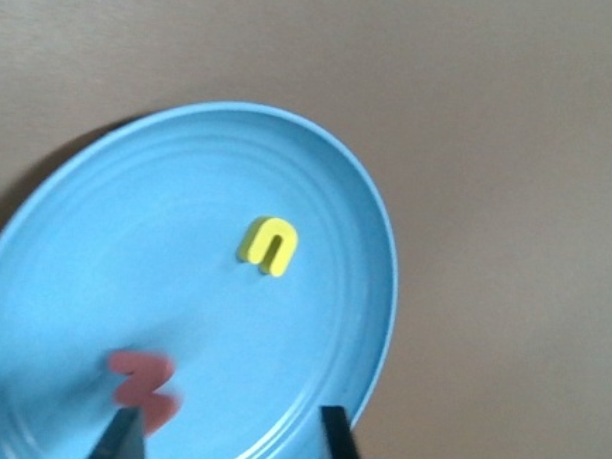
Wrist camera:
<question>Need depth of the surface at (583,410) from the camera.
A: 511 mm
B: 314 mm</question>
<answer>A</answer>
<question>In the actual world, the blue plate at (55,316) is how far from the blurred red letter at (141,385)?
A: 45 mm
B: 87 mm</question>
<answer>A</answer>
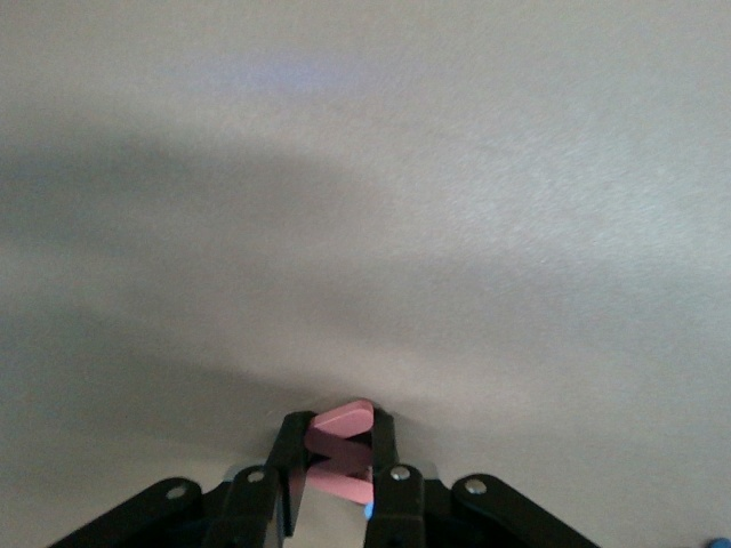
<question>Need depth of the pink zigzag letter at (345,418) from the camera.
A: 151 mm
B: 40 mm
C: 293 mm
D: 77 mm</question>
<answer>A</answer>
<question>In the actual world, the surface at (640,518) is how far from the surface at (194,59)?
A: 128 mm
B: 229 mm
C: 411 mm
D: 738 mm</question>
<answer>B</answer>
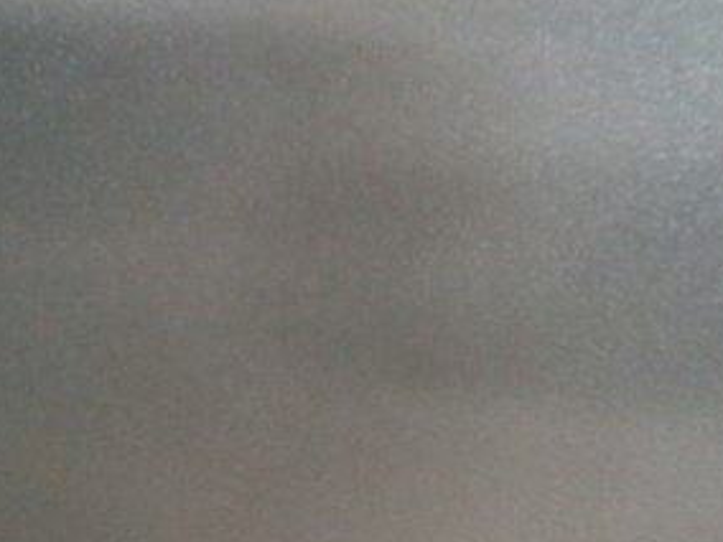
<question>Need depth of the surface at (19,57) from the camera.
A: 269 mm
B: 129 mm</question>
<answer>B</answer>
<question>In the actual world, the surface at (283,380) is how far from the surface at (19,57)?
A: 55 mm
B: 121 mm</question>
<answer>A</answer>
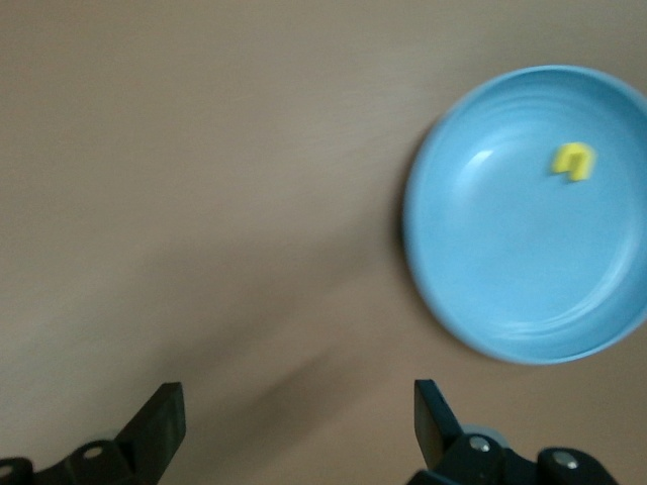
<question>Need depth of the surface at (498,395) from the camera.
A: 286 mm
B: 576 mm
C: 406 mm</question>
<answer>A</answer>
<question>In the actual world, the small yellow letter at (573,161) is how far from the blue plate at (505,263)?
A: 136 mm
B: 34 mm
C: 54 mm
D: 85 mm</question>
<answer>D</answer>
